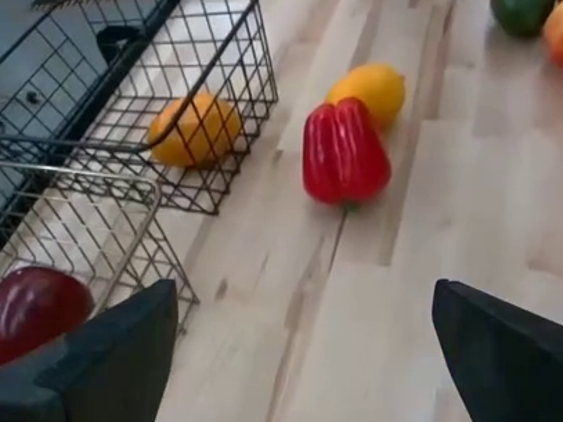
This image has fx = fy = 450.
8 centimetres wide hole, the red pepper at (347, 169) pass or not
Reply YES or NO. YES
